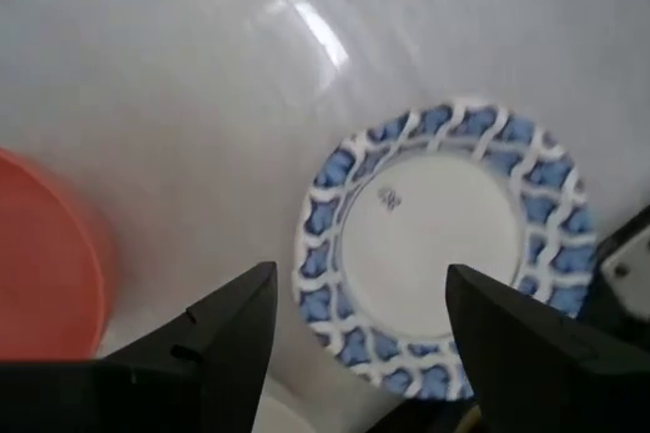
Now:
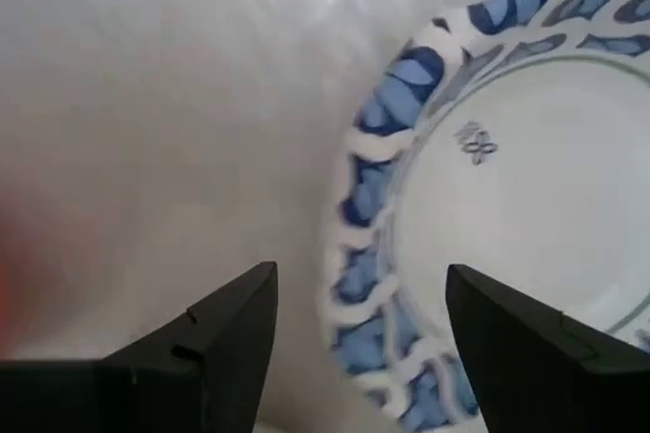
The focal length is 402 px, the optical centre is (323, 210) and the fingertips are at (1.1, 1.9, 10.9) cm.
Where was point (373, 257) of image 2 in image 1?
[323, 256]
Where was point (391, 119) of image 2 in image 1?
[328, 180]
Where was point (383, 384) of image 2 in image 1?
[327, 330]
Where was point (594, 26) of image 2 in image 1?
[439, 139]
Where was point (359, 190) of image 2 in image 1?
[314, 215]
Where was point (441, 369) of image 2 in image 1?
[366, 332]
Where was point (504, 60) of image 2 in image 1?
[395, 154]
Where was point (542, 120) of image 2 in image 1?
[427, 187]
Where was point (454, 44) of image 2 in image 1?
[365, 147]
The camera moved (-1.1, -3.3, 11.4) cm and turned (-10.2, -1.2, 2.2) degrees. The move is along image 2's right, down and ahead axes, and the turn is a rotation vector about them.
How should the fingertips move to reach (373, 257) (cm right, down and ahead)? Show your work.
Match in image 1: (323, 256)
Lens distortion: small
Corrected for the turn = (323, 256) rotated by (10.2, 1.2, -2.2) degrees = (332, 184)
Disparity in y = 184 - 257 = -73 px
Pixels from centre = 184 - 210 = -26 px
Depth = (focal length * move down - pixels from centre * move ahead) / disparity = (402 * (-3.3) - (-26) * 11.4) / (-73) = (-1326.6 - (-296.4)) / (-73) = -1030.2 / (-73) = 14.1 cm
Right of the camera = (x - centre x) * depth / focal length = (373 - 323) * 14.1 / 402 = 1.8 cm
Down from the camera = (y - centre y) * depth / focal length = (257 - 210) * 14.1 / 402 = 1.6 cm
Offset = (right, down, depth) - fingertips = (1.8, 1.6, 14.1) - (1.1, 1.9, 10.9) = (0.7, -0.3, 3.2) cm
If I closed now, would that point be between the fingertips? no
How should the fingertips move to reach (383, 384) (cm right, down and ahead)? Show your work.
Match in image 1: (327, 330)
Lens distortion: small
Corrected for the turn = (327, 330) rotated by (10.2, 1.2, -2.2) degrees = (338, 255)
Disparity in y = 255 - 384 = -129 px
Pixels from centre = 255 - 210 = 45 px
Depth = (focal length * move down - pixels from centre * move ahead) / disparity = (402 * (-3.3) - 45 * 11.4) / (-129) = (-1326.6 - 513) / (-129) = -1839.6 / (-129) = 14.3 cm
Right of the camera = (x - centre x) * depth / focal length = (383 - 323) * 14.3 / 402 = 2.1 cm
Down from the camera = (y - centre y) * depth / focal length = (384 - 210) * 14.3 / 402 = 6.2 cm
Offset = (right, down, depth) - fingertips = (2.1, 6.2, 14.3) - (1.1, 1.9, 10.9) = (1.0, 4.3, 3.4) cm
If I closed now, would that point be between the fingertips? no
